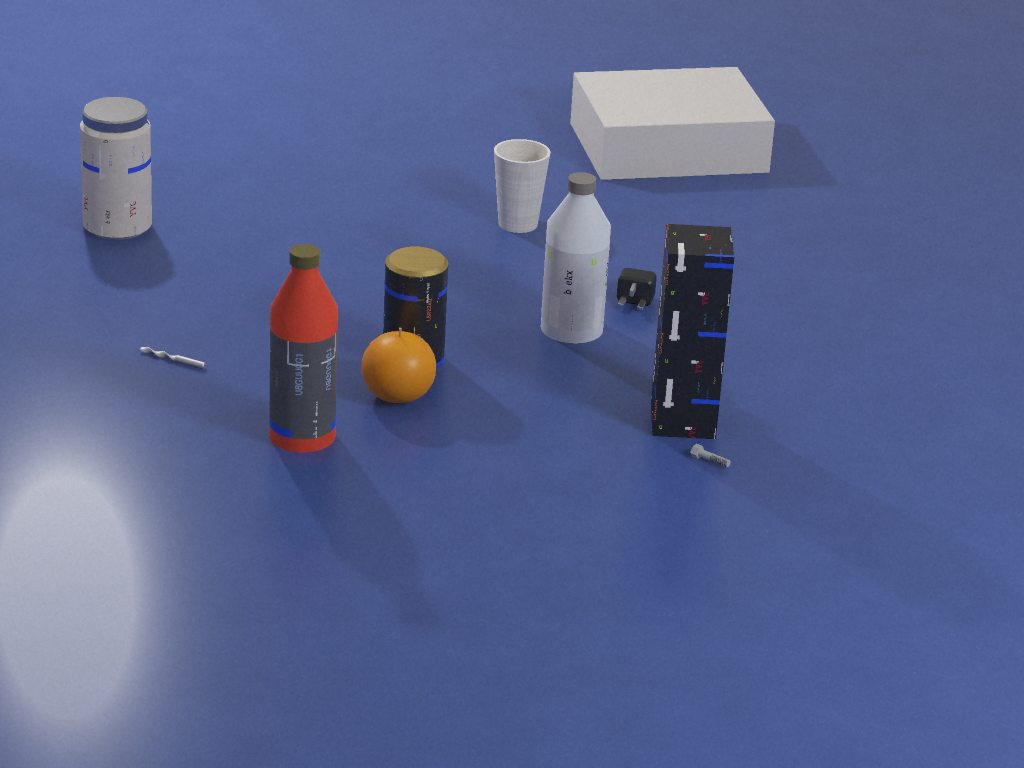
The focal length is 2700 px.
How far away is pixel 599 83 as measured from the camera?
3.382 metres

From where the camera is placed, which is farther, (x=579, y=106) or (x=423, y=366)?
(x=579, y=106)

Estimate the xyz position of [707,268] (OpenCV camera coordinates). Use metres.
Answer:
(0.194, -0.114, 2.672)

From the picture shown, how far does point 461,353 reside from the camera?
2901 millimetres

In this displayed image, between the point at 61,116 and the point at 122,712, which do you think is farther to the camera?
the point at 61,116

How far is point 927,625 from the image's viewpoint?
249.2 cm

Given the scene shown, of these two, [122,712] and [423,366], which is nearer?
[122,712]

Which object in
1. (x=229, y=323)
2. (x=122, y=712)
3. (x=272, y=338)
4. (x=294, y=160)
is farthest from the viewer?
(x=294, y=160)

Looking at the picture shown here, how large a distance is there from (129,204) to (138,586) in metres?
0.712

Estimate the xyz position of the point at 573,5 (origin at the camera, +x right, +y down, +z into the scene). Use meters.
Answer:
(0.087, -0.533, 3.803)

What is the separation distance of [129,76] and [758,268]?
914 millimetres

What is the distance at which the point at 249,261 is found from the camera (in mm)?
3065

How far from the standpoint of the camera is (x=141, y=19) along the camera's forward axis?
12.065 feet

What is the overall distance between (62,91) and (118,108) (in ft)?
1.397

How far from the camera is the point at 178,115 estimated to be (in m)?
3.406

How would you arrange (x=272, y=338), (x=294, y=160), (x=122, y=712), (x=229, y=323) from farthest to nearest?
1. (x=294, y=160)
2. (x=229, y=323)
3. (x=272, y=338)
4. (x=122, y=712)

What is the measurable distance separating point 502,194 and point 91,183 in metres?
0.473

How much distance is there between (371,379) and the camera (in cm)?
277.1

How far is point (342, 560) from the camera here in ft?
8.326

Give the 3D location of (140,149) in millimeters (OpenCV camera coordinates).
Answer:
(-420, -265, 3049)

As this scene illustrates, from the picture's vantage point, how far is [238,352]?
2878mm

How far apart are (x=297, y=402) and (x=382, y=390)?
122 millimetres

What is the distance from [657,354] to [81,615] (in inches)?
26.29
